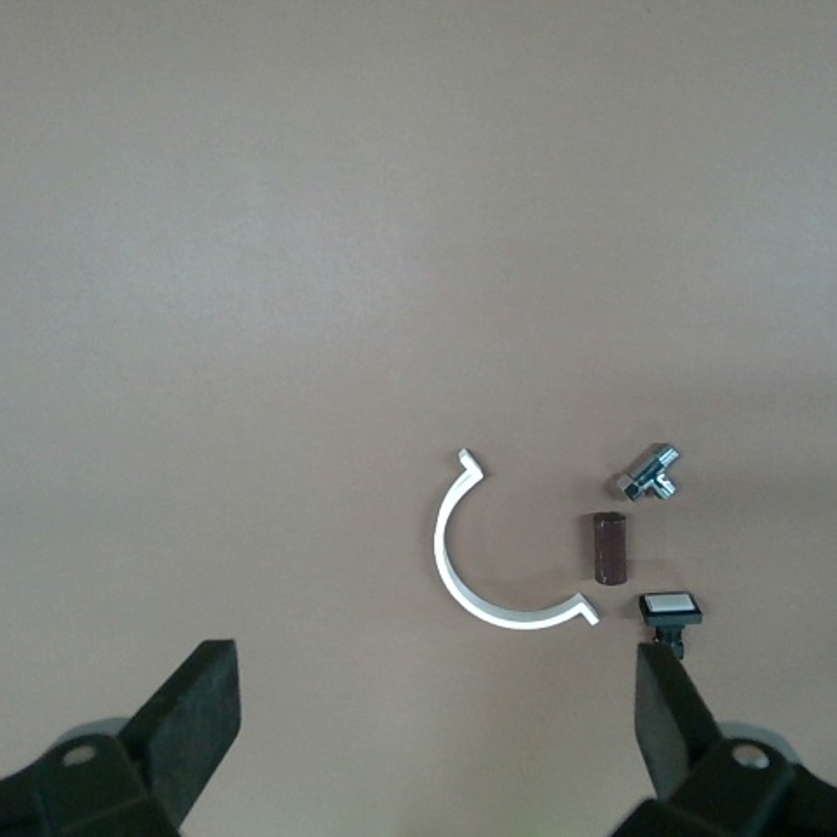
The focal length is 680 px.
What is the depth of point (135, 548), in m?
0.632
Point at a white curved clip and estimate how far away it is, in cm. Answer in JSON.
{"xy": [471, 600], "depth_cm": 62.0}
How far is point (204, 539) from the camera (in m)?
0.630
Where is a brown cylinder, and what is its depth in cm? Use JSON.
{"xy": [614, 548], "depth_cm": 60.7}
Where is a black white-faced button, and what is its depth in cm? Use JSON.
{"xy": [668, 609], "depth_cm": 61.3}
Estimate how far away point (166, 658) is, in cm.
64.8
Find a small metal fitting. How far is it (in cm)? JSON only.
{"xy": [654, 473], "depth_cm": 59.8}
